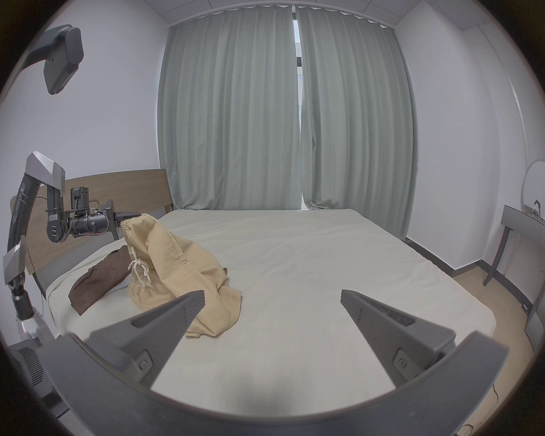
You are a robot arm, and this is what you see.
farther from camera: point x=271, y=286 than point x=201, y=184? No.
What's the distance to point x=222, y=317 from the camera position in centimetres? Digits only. 31.6
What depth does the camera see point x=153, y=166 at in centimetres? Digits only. 124.1
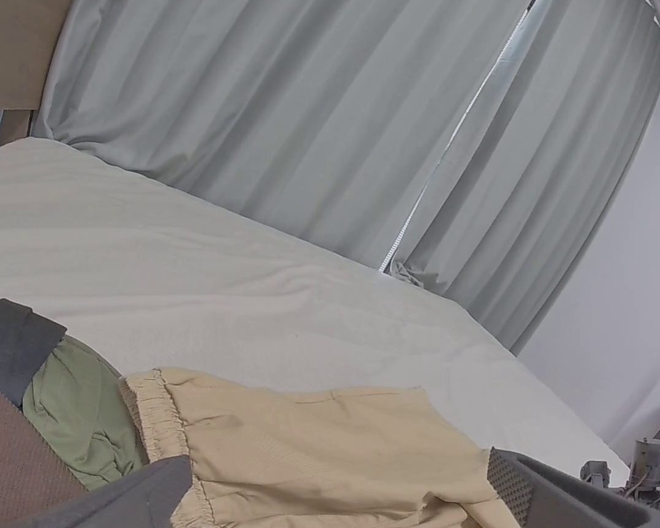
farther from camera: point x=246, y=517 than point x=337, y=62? No.
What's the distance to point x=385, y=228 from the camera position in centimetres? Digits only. 134.6
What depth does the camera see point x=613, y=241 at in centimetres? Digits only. 164.9
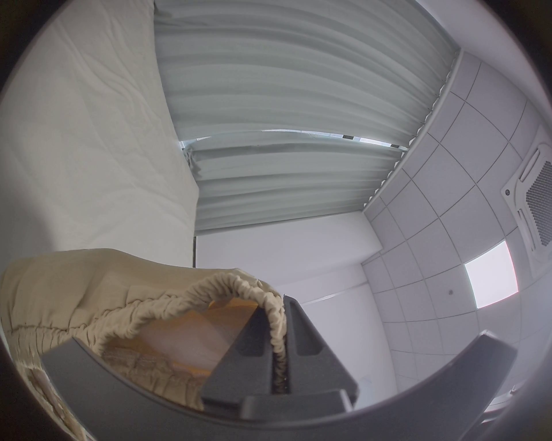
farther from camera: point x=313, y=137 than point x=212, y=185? No.
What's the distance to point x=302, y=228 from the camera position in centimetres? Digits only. 225.4
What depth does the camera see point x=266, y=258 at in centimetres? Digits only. 200.2
